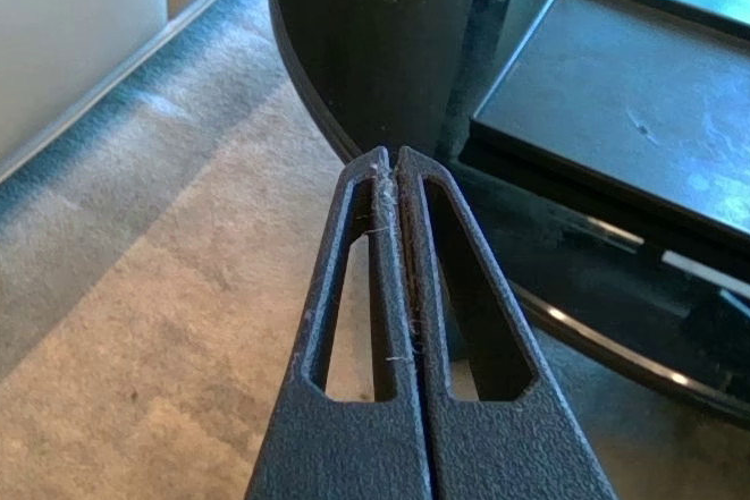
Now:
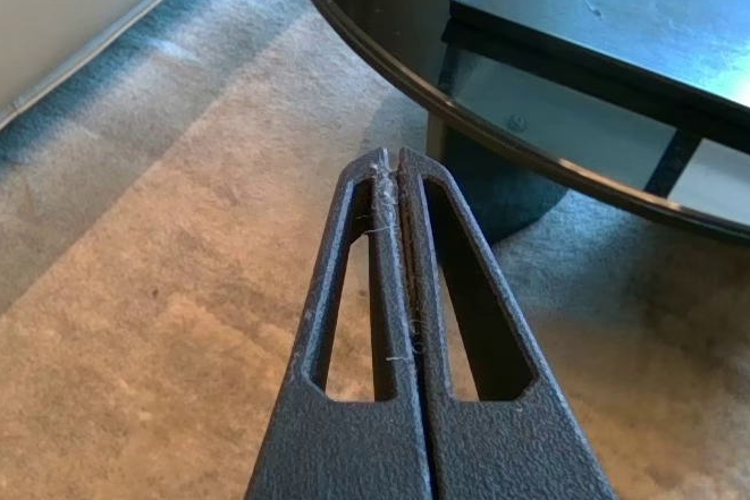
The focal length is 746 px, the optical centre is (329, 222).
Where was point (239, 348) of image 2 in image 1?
[226, 465]
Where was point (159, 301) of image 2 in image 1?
[138, 406]
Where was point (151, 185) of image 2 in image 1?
[133, 265]
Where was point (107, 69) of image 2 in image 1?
[90, 128]
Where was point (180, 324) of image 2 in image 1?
[161, 435]
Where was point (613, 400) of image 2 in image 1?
out of view
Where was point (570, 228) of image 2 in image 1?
hidden
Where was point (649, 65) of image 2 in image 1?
[708, 202]
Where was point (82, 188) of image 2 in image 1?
[58, 269]
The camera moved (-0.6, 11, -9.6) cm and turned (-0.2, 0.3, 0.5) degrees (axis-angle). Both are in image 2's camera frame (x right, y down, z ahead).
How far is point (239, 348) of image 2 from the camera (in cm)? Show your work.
Match in image 1: (226, 465)
Lens distortion: small
Corrected for the turn = (226, 465) rotated by (0.2, -0.3, -0.5) degrees = (224, 463)
Disparity in y = 463 - 348 = 115 px
Pixels from centre = 463 - 222 = 241 px
Depth = (focal length · move down - pixels from centre · move ahead) / disparity = (746 · 11 - 241 · (-9.6)) / 115 = (8206 - (-2313.6)) / 115 = 10519.6 / 115 = 91.5 cm
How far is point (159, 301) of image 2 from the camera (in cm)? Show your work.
Match in image 1: (138, 406)
Lens distortion: small
Corrected for the turn = (138, 406) rotated by (0.2, -0.3, -0.5) degrees = (136, 405)
Disparity in y = 405 - 301 = 104 px
Pixels from centre = 405 - 222 = 183 px
Depth = (focal length · move down - pixels from centre · move ahead) / disparity = (746 · 11 - 183 · (-9.6)) / 104 = (8206 - (-1756.8)) / 104 = 9962.8 / 104 = 95.8 cm
